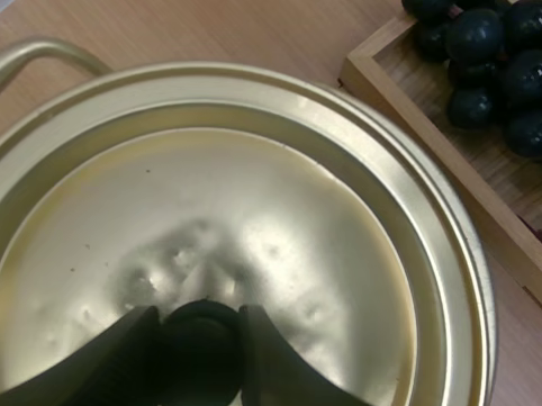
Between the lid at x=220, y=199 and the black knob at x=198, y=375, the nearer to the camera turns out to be the black knob.
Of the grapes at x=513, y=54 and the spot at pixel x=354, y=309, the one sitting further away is the grapes at x=513, y=54.
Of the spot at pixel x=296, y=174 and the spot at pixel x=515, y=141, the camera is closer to the spot at pixel x=296, y=174.
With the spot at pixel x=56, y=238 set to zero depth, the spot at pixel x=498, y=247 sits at 5.5 centimeters.
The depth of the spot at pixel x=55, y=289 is 14.3 centimeters.
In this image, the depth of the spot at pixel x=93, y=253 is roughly 14.4 centimeters.
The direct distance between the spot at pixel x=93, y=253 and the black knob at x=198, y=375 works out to 5.9 centimeters.
